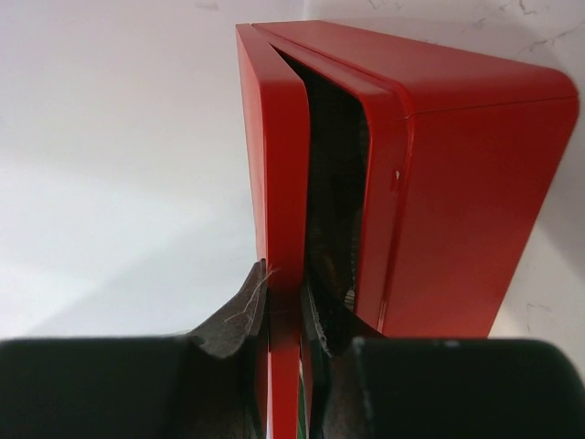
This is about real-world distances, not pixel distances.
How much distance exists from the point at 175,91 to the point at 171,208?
22.5 centimetres

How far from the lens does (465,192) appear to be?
0.359 feet

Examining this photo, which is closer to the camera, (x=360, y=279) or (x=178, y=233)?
(x=360, y=279)

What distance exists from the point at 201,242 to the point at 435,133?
62.2 cm

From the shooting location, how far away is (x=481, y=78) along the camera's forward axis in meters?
0.100

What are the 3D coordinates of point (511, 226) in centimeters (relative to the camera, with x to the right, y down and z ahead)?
(7.8, 0.2, 12.5)

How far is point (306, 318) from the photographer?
0.093 metres

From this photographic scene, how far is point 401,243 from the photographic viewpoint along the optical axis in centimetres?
11.3

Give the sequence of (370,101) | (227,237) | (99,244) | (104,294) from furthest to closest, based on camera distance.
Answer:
1. (104,294)
2. (227,237)
3. (99,244)
4. (370,101)

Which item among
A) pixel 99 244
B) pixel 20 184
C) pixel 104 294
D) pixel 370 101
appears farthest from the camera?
pixel 104 294

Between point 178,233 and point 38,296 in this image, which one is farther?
point 38,296

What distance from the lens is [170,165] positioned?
1.592ft

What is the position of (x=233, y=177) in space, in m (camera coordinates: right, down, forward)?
(-0.086, -0.064, 0.540)

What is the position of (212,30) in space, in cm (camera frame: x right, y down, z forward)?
(-7.6, -18.4, 34.4)

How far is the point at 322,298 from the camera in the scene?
102 mm

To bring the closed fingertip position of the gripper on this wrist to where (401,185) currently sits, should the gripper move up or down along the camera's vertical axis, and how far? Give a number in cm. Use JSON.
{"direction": "up", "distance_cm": 3.1}

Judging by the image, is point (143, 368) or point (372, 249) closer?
point (143, 368)

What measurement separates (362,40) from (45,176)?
442 millimetres

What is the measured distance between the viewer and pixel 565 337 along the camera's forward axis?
0.120m

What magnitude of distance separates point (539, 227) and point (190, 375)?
13.1 cm

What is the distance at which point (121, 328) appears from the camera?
37.16 inches

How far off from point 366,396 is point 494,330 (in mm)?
153

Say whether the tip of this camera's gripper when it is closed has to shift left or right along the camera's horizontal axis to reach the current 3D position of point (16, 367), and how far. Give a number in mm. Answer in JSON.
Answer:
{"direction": "left", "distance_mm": 23}

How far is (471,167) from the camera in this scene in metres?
0.105

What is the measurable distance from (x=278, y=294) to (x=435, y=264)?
5.6 cm

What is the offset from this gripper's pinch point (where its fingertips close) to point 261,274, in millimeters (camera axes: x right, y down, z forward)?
(-8, -2, -24)

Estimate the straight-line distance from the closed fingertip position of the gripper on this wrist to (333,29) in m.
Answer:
0.158
